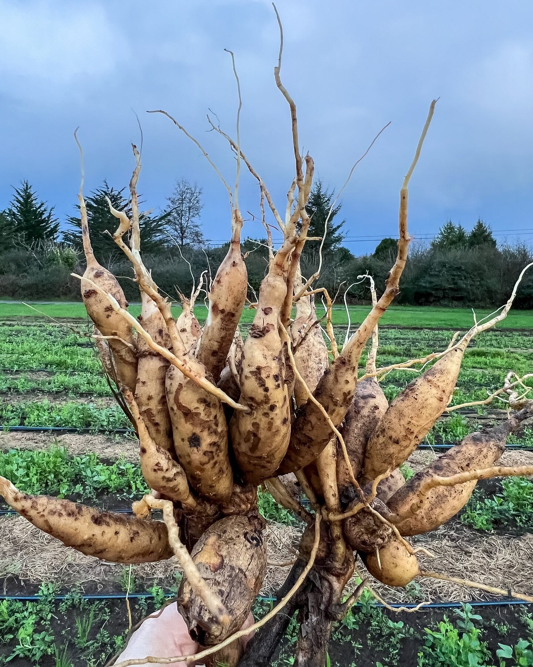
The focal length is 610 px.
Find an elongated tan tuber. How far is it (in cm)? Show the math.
Pixel: (104, 306)
Endpoints: (74, 134), (132, 390)
Apparent span = √((132 - 74)² + (390 - 134)²) = 262 px
Physical span ≈ 15.8 cm
Distance = focal length · physical span / apparent span = 610 · 15.8 / 262 = 36.8 cm
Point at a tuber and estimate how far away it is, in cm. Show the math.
Pixel: (225, 576)
Endpoints: (203, 644), (246, 516)
Apparent span = √((246 - 203)² + (644 - 516)²) = 135 px
Physical span ≈ 7.6 cm
Distance = focal length · physical span / apparent span = 610 · 7.6 / 135 = 34.3 cm
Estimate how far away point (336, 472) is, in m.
0.40
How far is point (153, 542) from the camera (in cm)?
37.4
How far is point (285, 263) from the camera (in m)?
0.32
